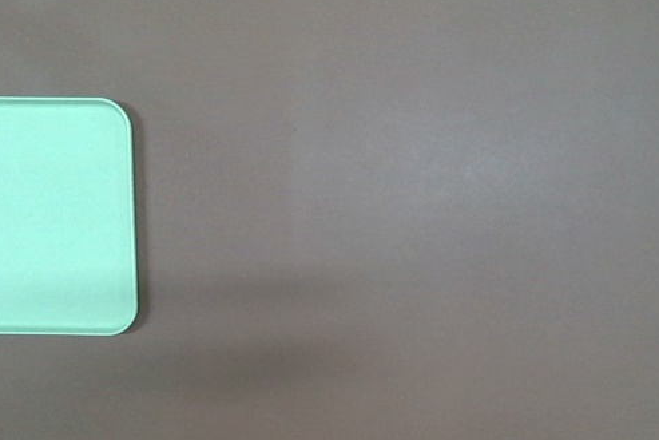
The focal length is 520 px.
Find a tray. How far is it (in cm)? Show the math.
Location: (32, 215)
Opposite edges: (32, 98), (32, 333)
Span in pixels = 333 - 98 = 235 px
Physical span ≈ 26.8 cm
Distance = focal length * physical span / span in pixels = 520 * 26.8 / 235 = 59.3 cm
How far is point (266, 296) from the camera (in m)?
0.595
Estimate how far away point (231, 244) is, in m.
0.589
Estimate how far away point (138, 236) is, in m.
0.589
